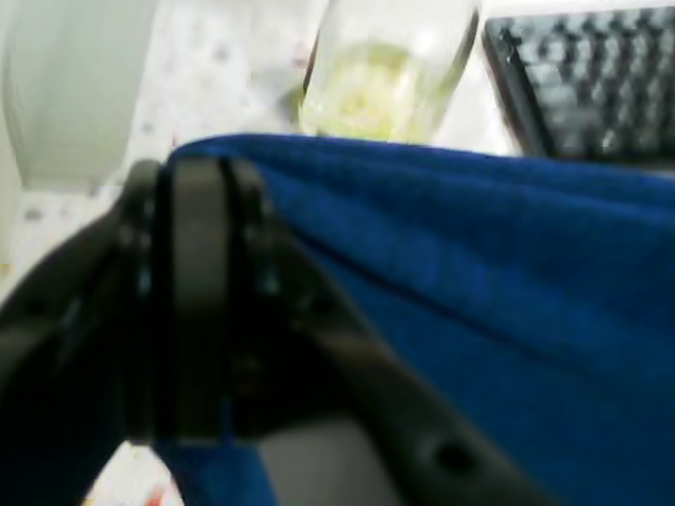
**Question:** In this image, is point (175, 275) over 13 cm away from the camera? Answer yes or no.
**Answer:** No.

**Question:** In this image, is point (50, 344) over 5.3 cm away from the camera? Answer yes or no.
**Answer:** Yes.

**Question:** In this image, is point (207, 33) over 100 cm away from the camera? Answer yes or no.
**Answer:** No.

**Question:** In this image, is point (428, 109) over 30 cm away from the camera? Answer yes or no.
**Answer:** Yes.

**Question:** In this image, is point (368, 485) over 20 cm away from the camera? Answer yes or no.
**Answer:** No.

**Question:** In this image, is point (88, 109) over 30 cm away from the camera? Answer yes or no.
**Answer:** Yes.

